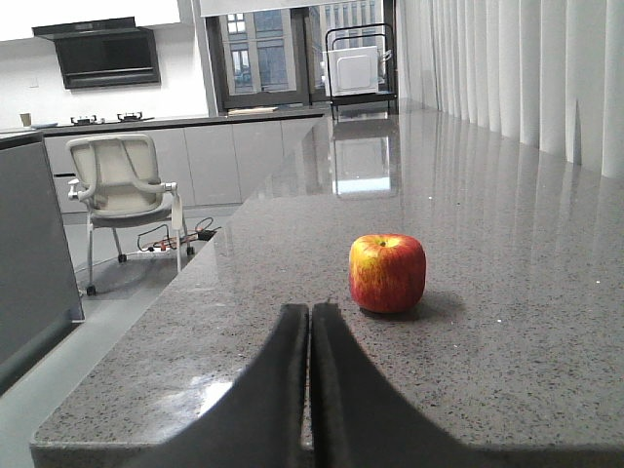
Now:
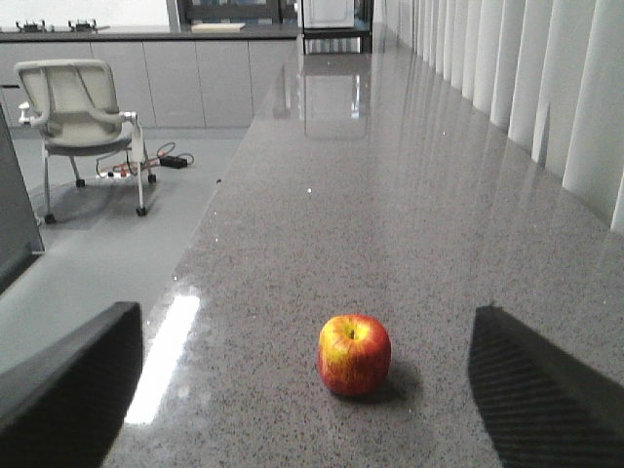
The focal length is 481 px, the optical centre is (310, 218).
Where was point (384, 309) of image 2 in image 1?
hidden
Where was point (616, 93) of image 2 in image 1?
out of view
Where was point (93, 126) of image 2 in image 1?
[135, 197]
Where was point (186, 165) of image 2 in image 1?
hidden
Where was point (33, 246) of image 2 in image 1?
[74, 314]
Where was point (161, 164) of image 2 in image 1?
[199, 238]
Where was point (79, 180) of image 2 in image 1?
[121, 256]
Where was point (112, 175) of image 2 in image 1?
[152, 249]
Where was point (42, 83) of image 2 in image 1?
[90, 157]
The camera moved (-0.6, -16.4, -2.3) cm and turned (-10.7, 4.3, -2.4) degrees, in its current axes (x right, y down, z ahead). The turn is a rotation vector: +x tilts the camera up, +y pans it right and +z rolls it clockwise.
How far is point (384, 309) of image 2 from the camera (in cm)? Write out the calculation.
In image 1: hidden, so can't triangulate
Depth by eye ≈ 58.8 cm
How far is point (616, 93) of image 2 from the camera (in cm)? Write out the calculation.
In image 1: out of view, so can't triangulate
Depth by eye ≈ 77.0 cm
